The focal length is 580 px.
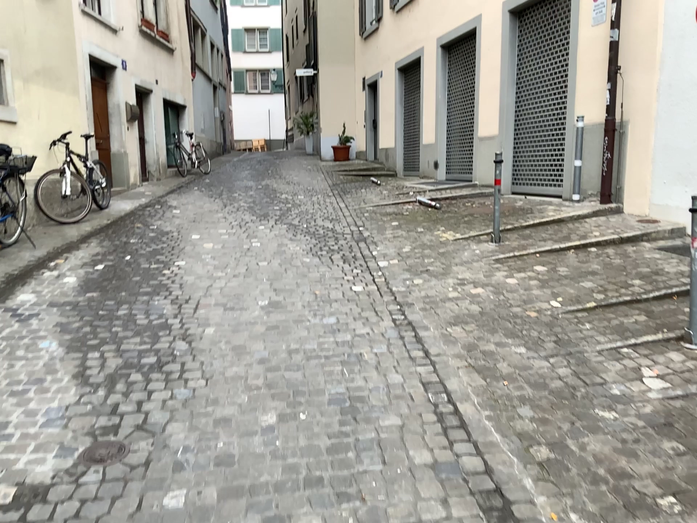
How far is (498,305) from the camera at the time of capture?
4.00 metres

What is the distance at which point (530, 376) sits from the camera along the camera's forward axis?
2.98m

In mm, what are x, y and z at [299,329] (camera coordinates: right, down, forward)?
(-269, 423, 3611)

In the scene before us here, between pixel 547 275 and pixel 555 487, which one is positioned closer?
pixel 555 487

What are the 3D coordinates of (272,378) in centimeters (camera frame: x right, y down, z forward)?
(-36, 60, 296)

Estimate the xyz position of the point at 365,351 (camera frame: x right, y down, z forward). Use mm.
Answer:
(126, 510, 3295)

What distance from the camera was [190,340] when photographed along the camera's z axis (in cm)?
344

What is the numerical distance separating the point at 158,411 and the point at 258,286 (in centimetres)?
193

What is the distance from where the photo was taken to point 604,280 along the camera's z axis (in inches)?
175

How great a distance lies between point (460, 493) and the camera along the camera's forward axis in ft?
6.90

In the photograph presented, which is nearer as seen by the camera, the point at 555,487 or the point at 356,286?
the point at 555,487

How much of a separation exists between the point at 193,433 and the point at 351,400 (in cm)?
74

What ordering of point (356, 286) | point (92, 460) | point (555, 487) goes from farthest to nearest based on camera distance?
point (356, 286), point (92, 460), point (555, 487)

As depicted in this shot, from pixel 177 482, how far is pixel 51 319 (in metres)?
2.15

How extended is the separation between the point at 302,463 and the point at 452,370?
1098 mm

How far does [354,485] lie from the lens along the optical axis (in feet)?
7.02

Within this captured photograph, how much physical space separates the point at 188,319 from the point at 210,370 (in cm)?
83

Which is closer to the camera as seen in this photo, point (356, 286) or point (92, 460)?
point (92, 460)

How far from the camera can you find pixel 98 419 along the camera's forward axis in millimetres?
2592

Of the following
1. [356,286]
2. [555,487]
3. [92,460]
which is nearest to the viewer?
[555,487]

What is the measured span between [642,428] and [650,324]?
4.41ft

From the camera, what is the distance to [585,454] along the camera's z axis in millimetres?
2312

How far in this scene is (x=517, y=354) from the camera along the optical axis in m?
3.24
